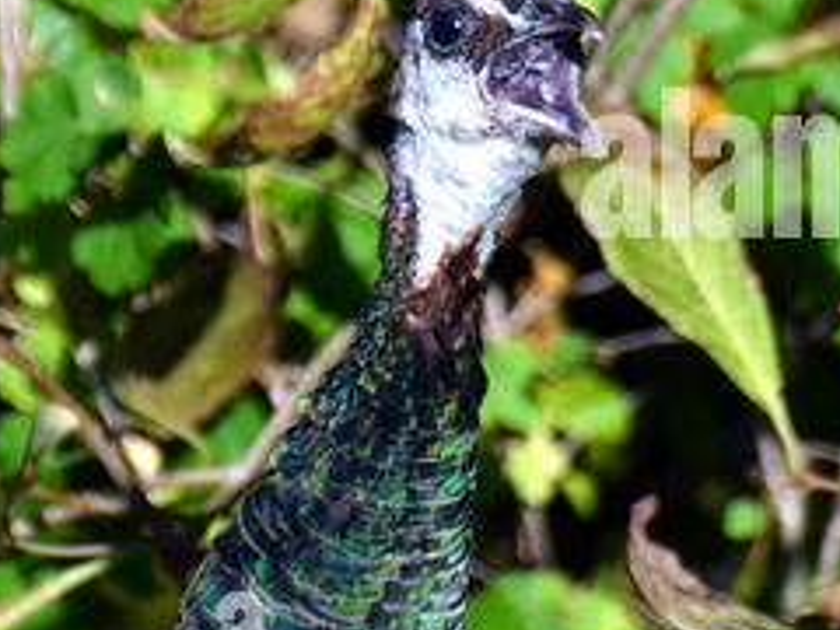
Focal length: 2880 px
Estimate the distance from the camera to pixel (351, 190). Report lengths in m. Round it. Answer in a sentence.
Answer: The camera is 0.94 metres from pixel (351, 190).
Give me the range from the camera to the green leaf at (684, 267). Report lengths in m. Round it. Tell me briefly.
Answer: Depth: 0.83 metres.
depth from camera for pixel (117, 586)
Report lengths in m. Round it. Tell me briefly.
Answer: About 0.92 metres.
